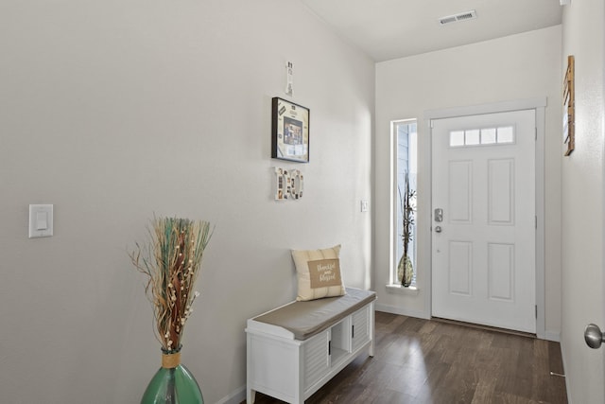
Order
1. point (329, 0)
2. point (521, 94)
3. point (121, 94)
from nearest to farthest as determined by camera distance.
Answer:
point (121, 94)
point (329, 0)
point (521, 94)

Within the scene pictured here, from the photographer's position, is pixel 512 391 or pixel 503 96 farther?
pixel 503 96

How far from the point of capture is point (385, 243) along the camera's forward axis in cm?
420

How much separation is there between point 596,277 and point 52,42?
6.63 ft

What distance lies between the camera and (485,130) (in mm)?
3668

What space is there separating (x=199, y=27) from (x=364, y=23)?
69.9 inches

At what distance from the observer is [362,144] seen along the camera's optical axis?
156 inches

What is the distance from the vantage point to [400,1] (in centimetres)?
296

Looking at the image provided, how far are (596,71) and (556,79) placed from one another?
2661mm

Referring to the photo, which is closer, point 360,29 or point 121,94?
point 121,94

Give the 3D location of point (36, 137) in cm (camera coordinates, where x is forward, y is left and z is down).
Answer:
(140, 97, -23)

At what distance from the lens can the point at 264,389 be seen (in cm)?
223

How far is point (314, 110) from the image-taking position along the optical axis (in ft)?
10.2

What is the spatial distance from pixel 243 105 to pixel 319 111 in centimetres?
97

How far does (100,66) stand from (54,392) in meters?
1.30

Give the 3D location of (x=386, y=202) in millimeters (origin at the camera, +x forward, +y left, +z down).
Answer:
(4207, -916, 0)

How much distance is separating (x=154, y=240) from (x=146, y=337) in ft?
1.47

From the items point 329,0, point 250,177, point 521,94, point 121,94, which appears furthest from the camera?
point 521,94

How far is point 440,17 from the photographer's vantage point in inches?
126

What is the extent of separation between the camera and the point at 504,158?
3574 millimetres

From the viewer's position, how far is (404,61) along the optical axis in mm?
4094

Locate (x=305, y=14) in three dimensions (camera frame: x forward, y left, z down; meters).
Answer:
(3.02, -0.03, -1.47)

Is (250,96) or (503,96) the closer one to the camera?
(250,96)
